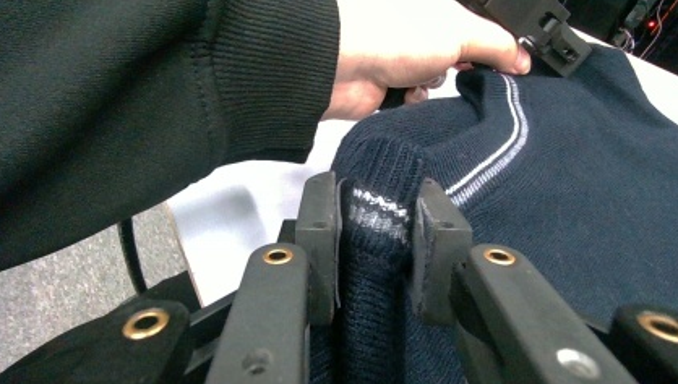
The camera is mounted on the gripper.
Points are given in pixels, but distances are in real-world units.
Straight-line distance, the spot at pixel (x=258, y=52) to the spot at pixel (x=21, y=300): 41.6 inches.
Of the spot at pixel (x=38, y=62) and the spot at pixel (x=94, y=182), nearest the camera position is the spot at pixel (x=38, y=62).
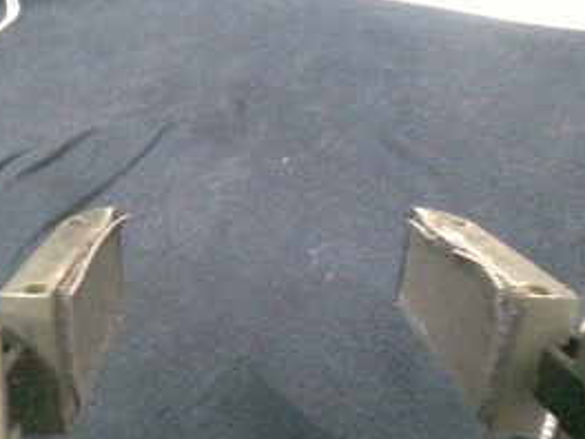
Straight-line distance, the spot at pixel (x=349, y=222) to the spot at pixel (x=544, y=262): 2.5 inches.
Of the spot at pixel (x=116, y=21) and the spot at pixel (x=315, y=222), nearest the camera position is the spot at pixel (x=315, y=222).
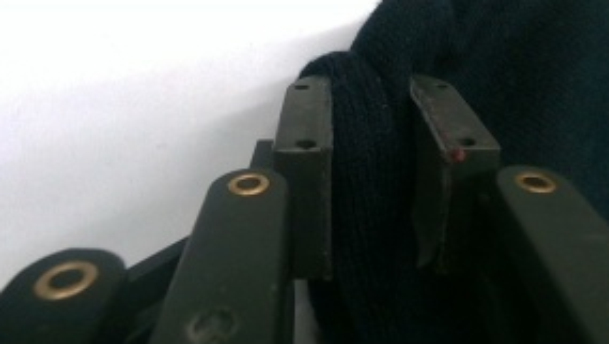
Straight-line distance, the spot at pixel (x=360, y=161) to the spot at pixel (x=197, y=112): 1.7 inches.
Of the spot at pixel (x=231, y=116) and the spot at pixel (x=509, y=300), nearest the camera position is the spot at pixel (x=509, y=300).
